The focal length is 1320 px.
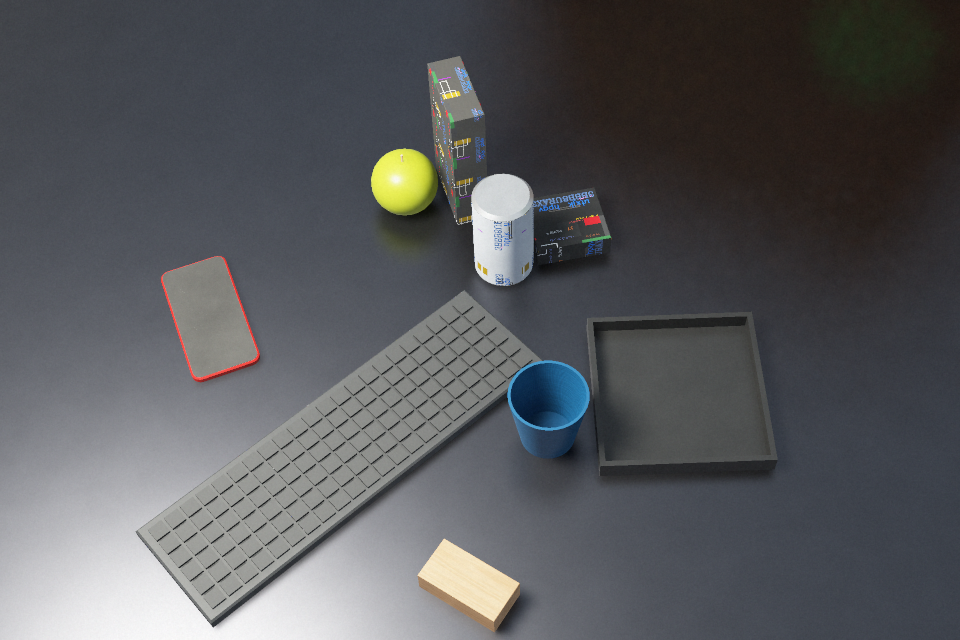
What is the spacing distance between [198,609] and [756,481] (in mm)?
564

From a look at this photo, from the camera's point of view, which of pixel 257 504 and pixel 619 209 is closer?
pixel 257 504

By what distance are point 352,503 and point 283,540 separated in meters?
0.076

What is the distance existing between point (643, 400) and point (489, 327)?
18.3 cm

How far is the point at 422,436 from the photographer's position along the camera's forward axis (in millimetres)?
1354

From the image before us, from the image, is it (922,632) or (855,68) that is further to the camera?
(855,68)

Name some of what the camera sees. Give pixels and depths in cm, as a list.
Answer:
- cup (548, 406): 137.5 cm
- phone (210, 319): 145.6 cm

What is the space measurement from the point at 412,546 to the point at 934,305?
0.630 meters

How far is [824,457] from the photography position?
1345mm

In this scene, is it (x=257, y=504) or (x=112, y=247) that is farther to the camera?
(x=112, y=247)

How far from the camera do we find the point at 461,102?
1406 millimetres

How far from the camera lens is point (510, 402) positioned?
1.302 metres

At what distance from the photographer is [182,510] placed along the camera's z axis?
1.317 meters

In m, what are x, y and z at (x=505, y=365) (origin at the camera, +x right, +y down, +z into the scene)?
(0.027, 0.048, 1.400)

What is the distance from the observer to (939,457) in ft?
4.401

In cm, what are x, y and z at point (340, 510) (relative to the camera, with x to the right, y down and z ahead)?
(-13.8, 18.9, 131.2)

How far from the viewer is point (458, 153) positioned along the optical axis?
1433 mm

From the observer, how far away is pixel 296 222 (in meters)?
1.542
